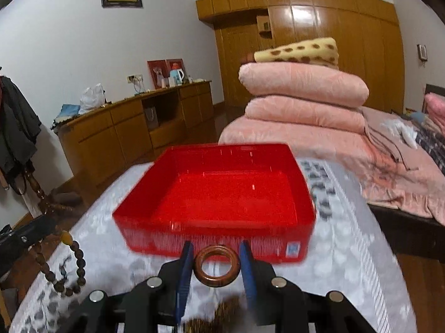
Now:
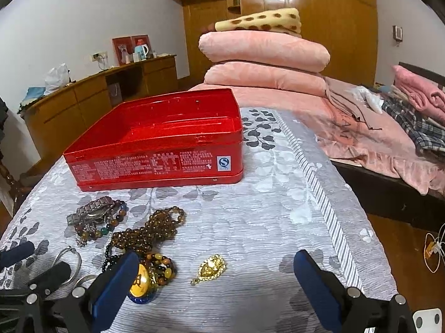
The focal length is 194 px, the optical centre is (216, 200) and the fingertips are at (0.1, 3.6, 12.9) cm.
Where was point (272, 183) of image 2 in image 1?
[332, 264]
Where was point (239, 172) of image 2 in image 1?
[305, 254]
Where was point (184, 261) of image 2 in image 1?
out of view
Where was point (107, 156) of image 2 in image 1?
[167, 232]
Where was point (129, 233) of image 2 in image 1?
[200, 324]
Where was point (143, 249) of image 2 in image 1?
out of view
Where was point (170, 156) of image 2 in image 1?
[240, 239]
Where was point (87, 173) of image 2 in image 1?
[141, 240]
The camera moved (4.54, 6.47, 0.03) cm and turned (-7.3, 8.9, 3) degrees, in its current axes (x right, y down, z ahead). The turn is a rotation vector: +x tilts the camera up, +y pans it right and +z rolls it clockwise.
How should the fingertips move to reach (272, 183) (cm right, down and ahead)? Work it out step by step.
In image 1: (332, 264)
Lens distortion: too large to triangulate
Estimated depth ≈ 22.5 cm
Right of the camera ≈ 6.8 cm
Down from the camera ≈ -2.0 cm
Offset = (right, down, depth) − fingertips = (6.8, -2.0, 22.5) − (0.1, 3.6, 12.9) = (6.7, -5.6, 9.6) cm
Between the fingers? no
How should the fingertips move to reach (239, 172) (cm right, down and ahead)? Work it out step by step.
In image 1: (305, 254)
Lens distortion: too large to triangulate
Estimated depth ≈ 22.3 cm
Right of the camera = (x − centre x) × depth ÷ focal length = (239 − 216) × 22.3 ÷ 194 = 2.6 cm
Down from the camera = (y − centre y) × depth ÷ focal length = (172 − 200) × 22.3 ÷ 194 = -3.2 cm
Offset = (right, down, depth) − fingertips = (2.6, -3.2, 22.3) − (0.1, 3.6, 12.9) = (2.5, -6.8, 9.4) cm
Between the fingers? no
